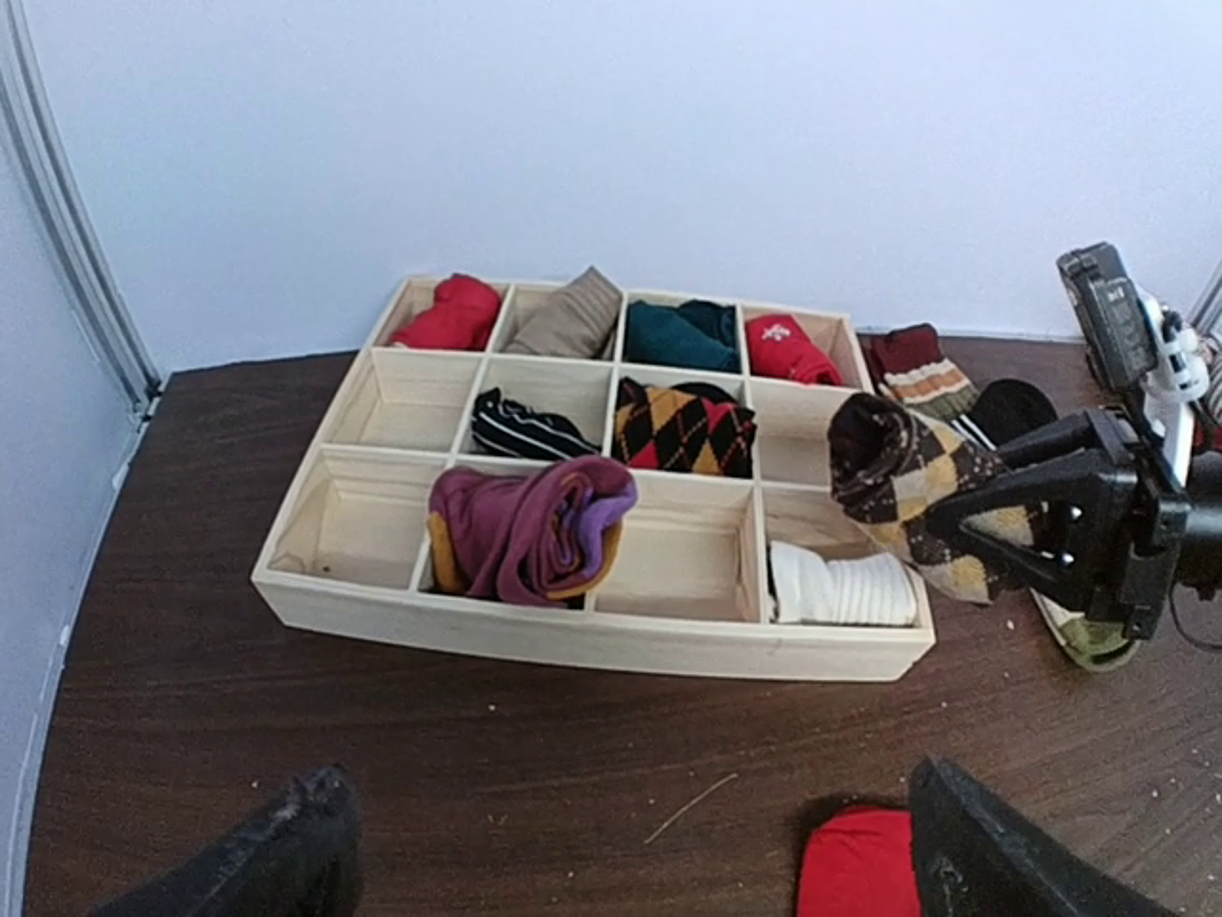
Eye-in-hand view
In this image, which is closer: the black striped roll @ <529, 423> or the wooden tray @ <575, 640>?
The wooden tray
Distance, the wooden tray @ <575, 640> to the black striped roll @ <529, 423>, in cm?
13.4 cm
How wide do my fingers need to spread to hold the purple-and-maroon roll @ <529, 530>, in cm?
5.9 cm
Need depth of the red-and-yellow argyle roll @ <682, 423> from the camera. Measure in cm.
36.1 cm
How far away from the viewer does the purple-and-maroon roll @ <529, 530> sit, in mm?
273 mm
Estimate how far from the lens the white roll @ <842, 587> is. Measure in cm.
30.0 cm
